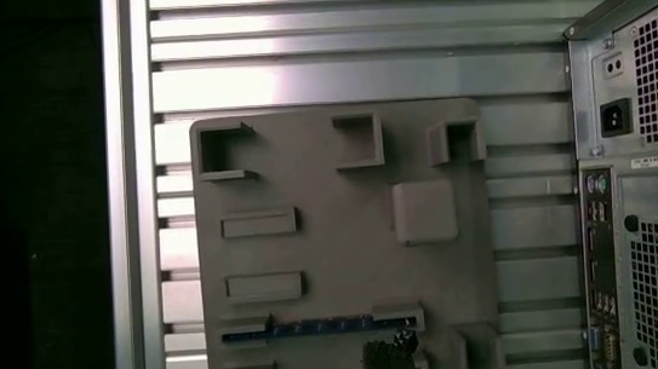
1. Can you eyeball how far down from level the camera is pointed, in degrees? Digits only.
87
